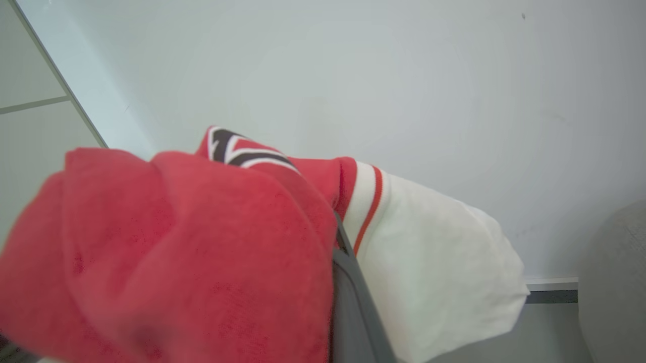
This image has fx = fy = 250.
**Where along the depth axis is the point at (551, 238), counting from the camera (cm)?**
46.7

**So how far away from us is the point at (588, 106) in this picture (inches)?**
13.7

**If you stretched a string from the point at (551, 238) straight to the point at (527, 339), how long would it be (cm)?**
22.4

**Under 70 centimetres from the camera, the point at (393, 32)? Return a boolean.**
True

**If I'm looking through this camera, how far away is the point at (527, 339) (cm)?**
49.7

